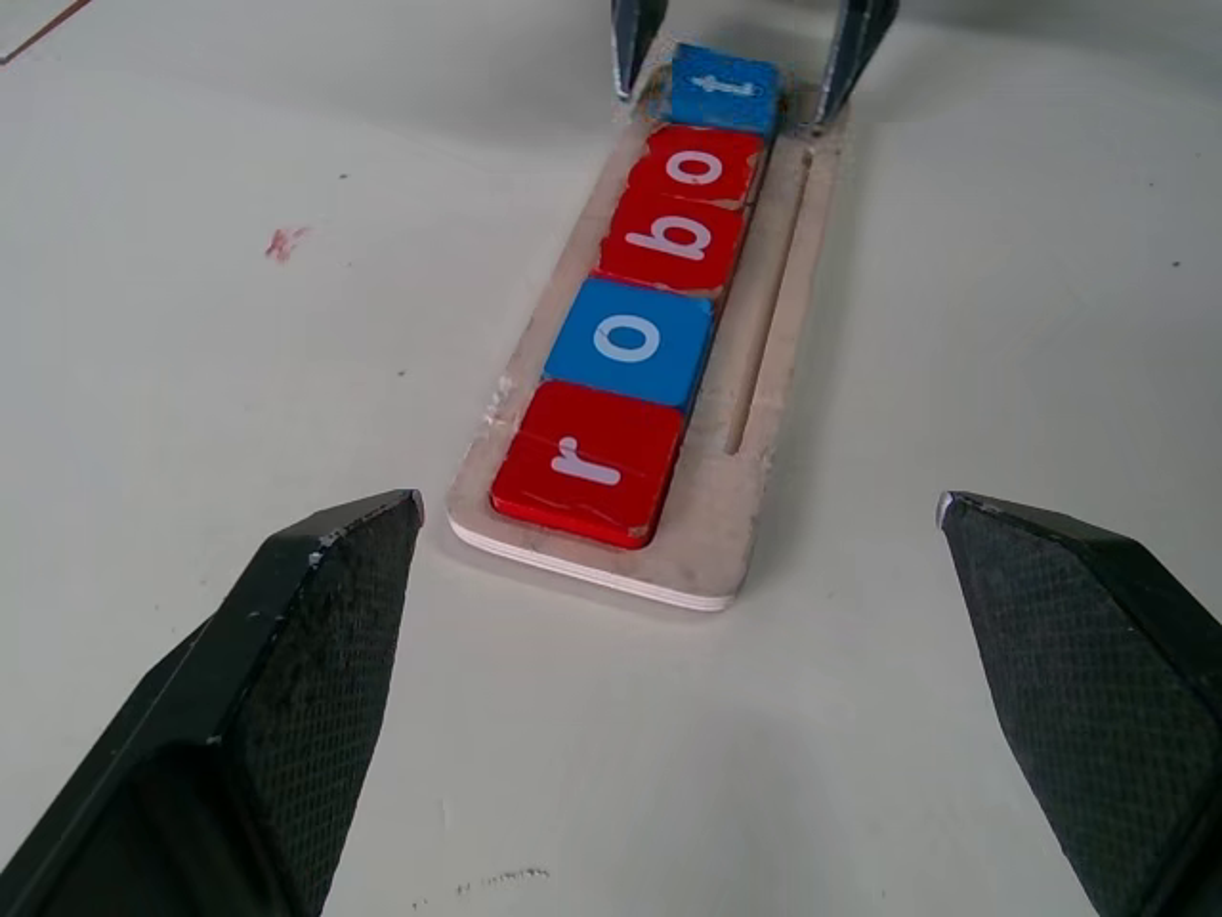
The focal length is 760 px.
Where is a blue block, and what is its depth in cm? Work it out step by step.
Position in the image: (634, 342)
Edges: (564, 324), (704, 358)
Span in pixels = sqrt((704 - 564)^2 + (358 - 324)^2) = 144 px
Physical span ≈ 3.1 cm
Depth = focal length * physical span / span in pixels = 760 * 3.1 / 144 = 16.4 cm
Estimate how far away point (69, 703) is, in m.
0.13
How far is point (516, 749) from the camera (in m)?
0.12
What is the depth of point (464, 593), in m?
0.14
